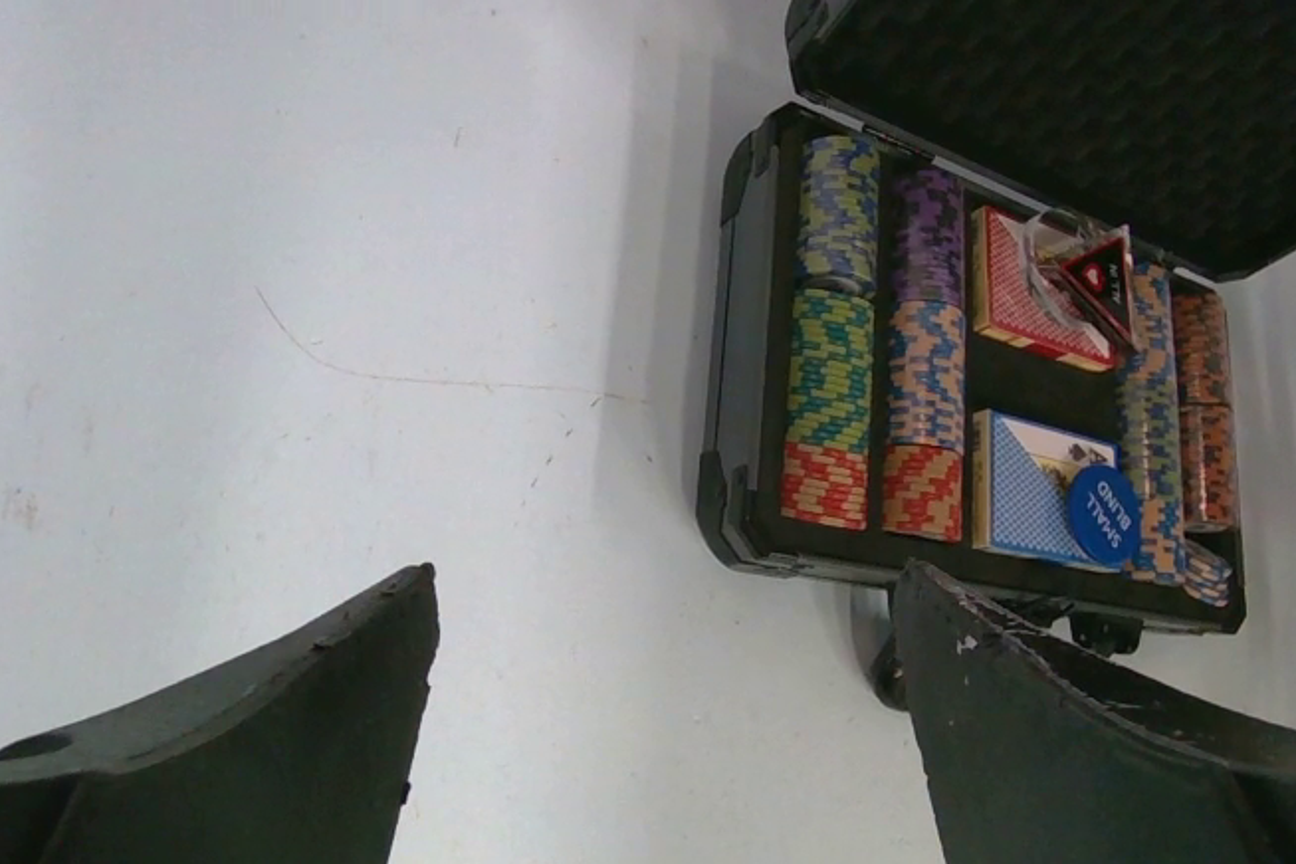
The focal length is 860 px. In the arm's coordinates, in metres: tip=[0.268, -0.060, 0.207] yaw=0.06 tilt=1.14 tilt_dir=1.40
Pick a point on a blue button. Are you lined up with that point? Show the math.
Blue button: at (1100, 490)
Where the gripper would land if lowered straight down: (438, 627)
Gap right in the picture ≈ 0.297 m
Gap up in the picture ≈ 0.066 m
Picture right, in the arm's axes = (cos(yaw), sin(yaw)) = (cos(0.06), sin(0.06)) = (0.998, 0.060)
Picture up, in the arm's axes = (-sin(yaw), cos(yaw)) = (-0.060, 0.998)
Move = gap right · picture right + gap up · picture up = 0.297 · (0.998, 0.060) + 0.066 · (-0.060, 0.998) = (0.292, 0.084) m
New position = tip + move = (0.268, -0.060) + (0.292, 0.084) = (0.560, 0.024) m
Length of the move = √(0.292² + 0.084²) = 0.304 m
Lined up (within 0.02 m)? 0.304 ≥ 0.02, so no
